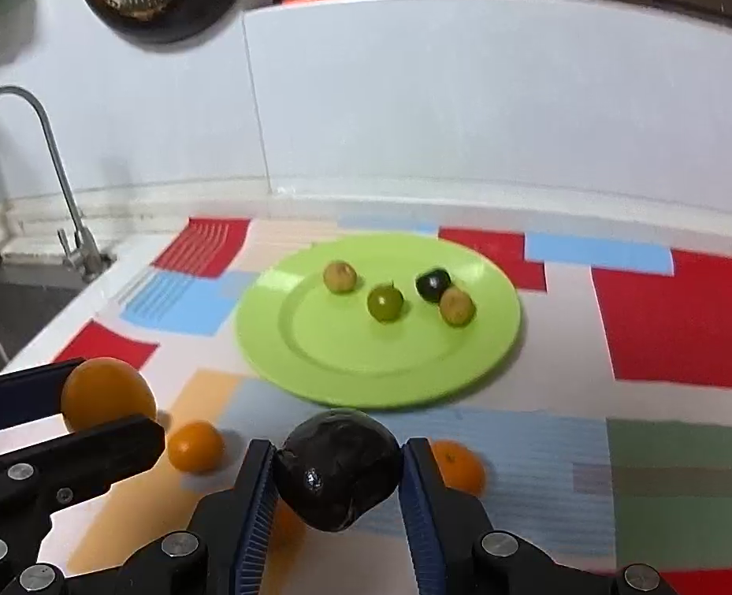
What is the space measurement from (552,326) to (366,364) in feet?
0.505

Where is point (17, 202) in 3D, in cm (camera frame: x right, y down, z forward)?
(-56.8, -16.5, 63.8)

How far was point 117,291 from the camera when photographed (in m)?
0.431

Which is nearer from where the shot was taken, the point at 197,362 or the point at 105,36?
the point at 197,362

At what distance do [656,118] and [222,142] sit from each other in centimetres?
45.5

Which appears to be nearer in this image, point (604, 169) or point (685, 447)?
point (685, 447)

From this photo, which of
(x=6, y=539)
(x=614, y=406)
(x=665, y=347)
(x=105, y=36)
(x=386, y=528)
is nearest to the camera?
(x=6, y=539)

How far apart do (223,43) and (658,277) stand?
0.492 meters

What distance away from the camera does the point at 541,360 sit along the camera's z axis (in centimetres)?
33.8

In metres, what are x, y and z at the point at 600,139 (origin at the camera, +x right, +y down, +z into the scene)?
(0.225, -0.152, 0.410)

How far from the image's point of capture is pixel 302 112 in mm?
471

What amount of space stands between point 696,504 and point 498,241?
304 millimetres

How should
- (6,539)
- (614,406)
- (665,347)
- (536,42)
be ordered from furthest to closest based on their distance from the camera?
(536,42), (665,347), (614,406), (6,539)

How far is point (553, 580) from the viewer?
6.5 cm

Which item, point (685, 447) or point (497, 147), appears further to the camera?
point (497, 147)

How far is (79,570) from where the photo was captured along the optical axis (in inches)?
8.27

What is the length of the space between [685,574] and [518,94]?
0.402 meters

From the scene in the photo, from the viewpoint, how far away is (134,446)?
12.2 cm

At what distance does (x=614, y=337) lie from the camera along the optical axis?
0.351m

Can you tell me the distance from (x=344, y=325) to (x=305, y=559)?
19.5 centimetres

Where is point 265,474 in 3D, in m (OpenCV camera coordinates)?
(-0.022, 0.039, 0.101)

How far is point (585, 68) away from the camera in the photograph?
37.7cm

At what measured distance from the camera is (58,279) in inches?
21.40
